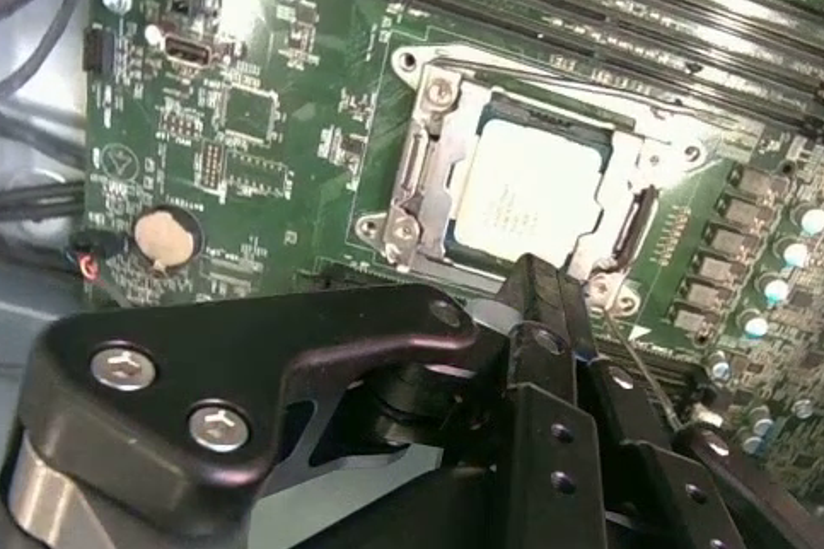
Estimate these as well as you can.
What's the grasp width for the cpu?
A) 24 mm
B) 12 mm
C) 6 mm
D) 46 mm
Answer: D
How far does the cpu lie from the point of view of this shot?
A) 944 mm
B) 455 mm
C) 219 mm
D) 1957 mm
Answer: C
